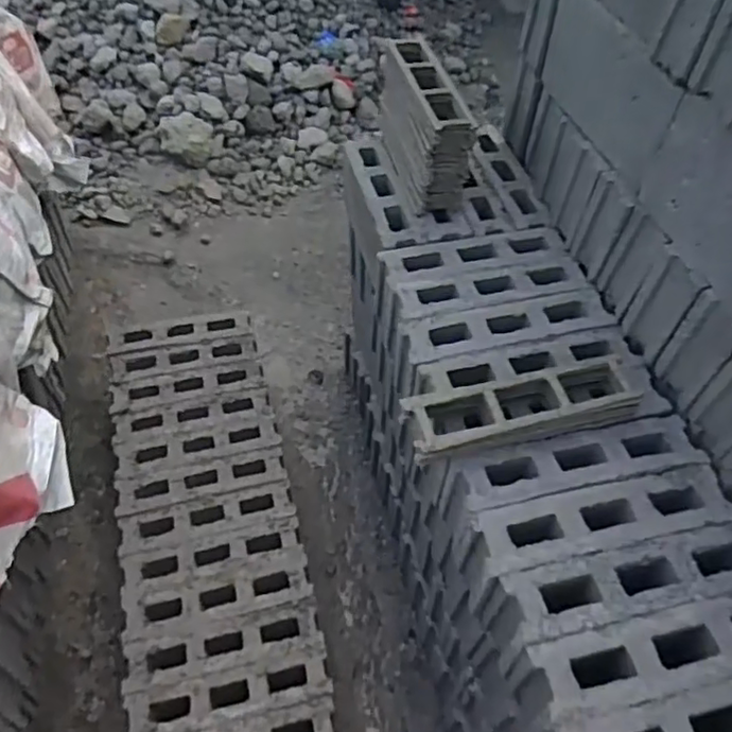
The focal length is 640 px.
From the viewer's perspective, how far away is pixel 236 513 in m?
1.548

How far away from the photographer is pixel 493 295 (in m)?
1.245

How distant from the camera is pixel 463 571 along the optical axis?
1089 mm

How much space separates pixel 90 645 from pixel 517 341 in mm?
1270

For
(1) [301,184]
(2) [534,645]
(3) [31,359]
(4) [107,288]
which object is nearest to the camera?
(2) [534,645]

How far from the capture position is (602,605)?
0.881 meters

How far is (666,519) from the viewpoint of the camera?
972 millimetres

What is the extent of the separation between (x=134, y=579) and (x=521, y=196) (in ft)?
4.054

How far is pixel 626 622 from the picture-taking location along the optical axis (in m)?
0.869

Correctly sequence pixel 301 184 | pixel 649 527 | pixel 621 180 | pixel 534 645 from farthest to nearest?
pixel 301 184 → pixel 621 180 → pixel 649 527 → pixel 534 645

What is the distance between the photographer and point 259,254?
2.573m

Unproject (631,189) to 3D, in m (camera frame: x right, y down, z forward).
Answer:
(0.463, -0.308, 1.120)

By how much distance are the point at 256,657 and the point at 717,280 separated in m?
1.118

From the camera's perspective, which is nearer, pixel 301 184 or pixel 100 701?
pixel 100 701

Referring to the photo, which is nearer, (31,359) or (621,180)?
(621,180)

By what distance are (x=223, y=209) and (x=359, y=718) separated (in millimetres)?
2008

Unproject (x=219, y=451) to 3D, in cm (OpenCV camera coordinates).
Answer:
(-37.7, 21.9, 165.3)

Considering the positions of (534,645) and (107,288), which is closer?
(534,645)

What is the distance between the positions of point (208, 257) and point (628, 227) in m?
1.818

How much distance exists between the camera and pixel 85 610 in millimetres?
1635

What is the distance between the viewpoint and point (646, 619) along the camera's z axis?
87.4 centimetres

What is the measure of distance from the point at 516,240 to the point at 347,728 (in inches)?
46.12

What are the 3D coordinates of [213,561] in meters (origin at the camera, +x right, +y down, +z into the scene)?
(-0.349, 0.449, 1.474)
